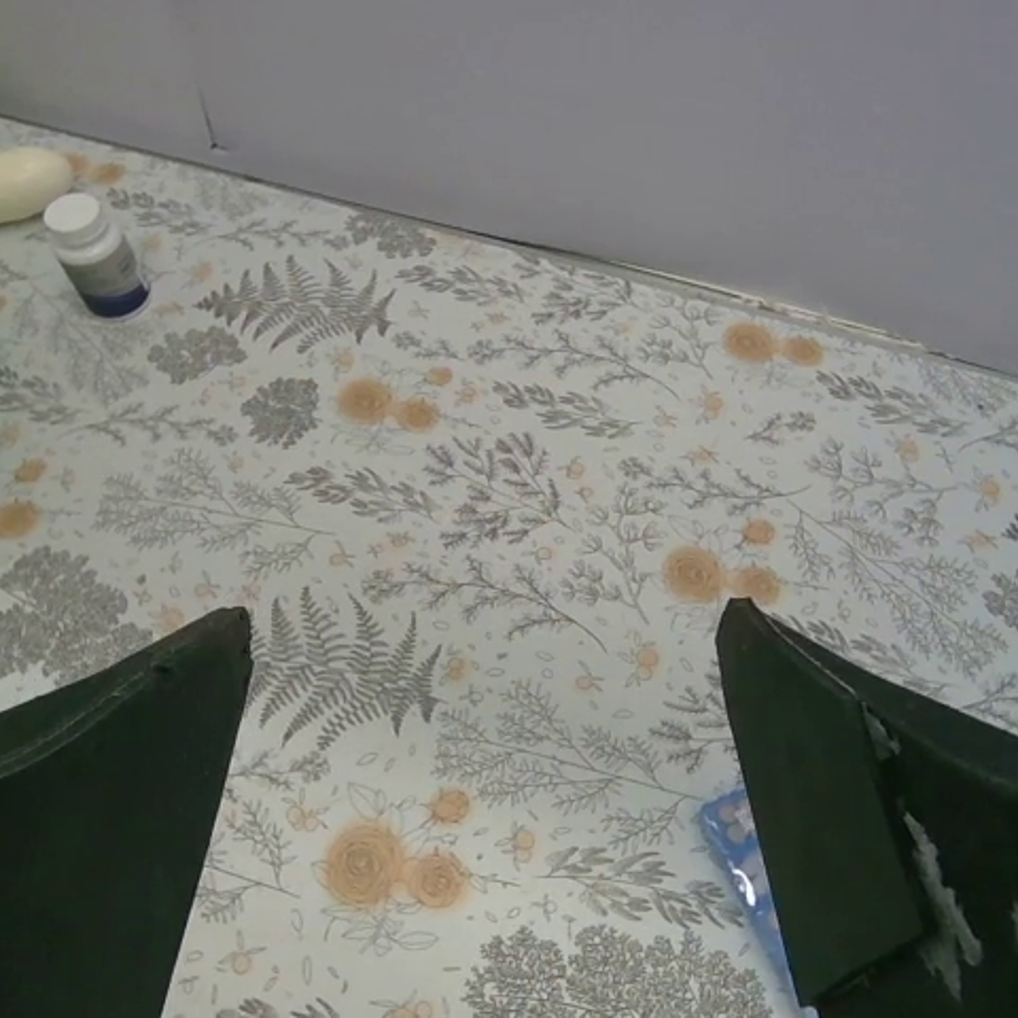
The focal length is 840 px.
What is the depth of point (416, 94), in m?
0.620
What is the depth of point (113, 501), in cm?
56.6
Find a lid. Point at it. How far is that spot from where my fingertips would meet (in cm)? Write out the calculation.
Where the fingertips would meet: at (485, 625), depth ~ 14.9 cm
Lid: at (75, 217), depth ~ 57.9 cm
Ahead = object depth - fingertip depth = 57.9 - 14.9 = 43.0 cm
Right of the fingertips ~ -29.1 cm
Down from the fingertips ~ -23.0 cm
Total distance = sqrt(ahead**2 + right**2 + down**2) = sqrt(43.0**2 + (-29.1)**2 + (-23.0)**2) = 56.8 cm
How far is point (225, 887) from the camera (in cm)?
44.8
